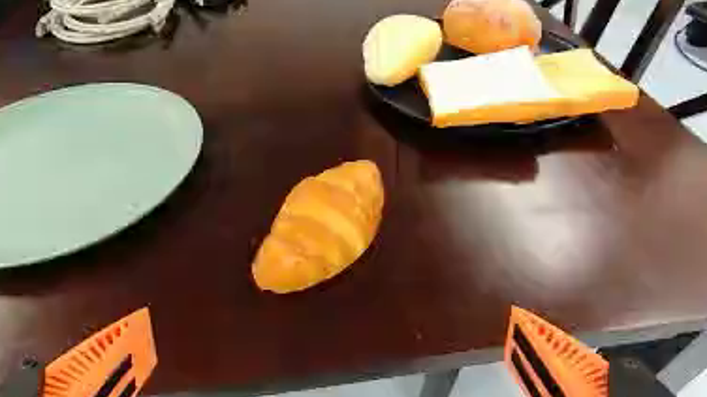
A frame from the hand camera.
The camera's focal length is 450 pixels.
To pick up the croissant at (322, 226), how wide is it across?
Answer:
0.07 metres.
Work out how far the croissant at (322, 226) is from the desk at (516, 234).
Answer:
0.15 metres.
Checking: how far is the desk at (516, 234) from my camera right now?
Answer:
0.34 metres.
